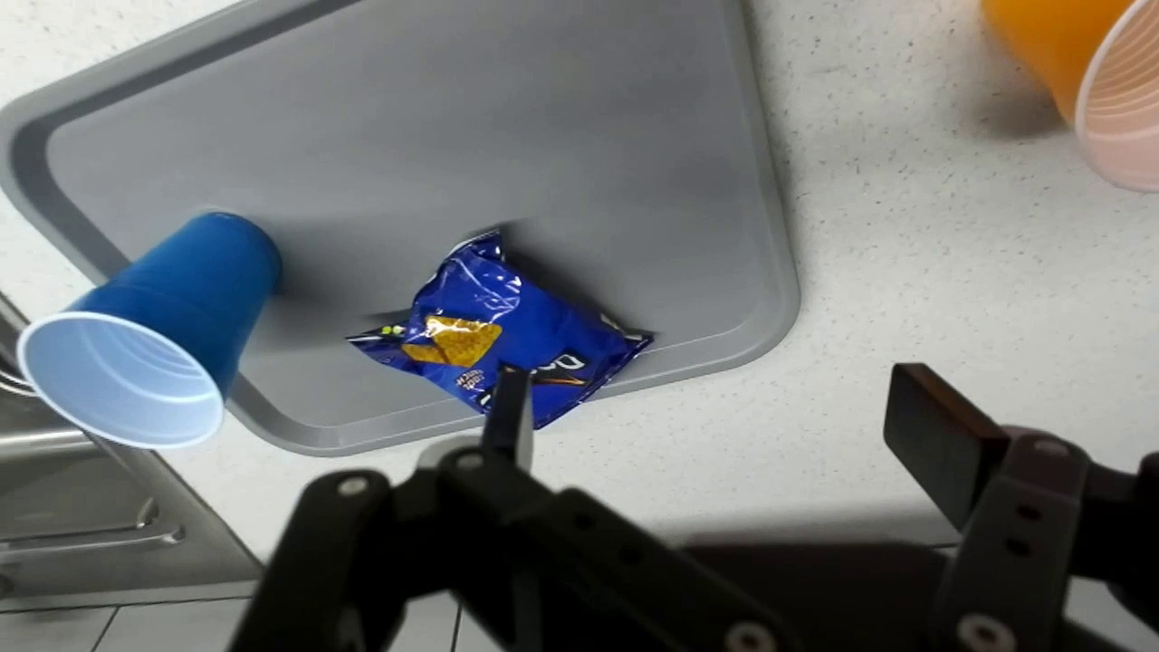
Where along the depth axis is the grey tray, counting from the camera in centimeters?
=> about 34.7 centimeters
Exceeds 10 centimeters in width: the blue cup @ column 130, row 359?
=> no
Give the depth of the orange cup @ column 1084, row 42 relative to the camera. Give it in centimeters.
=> about 23.0 centimeters
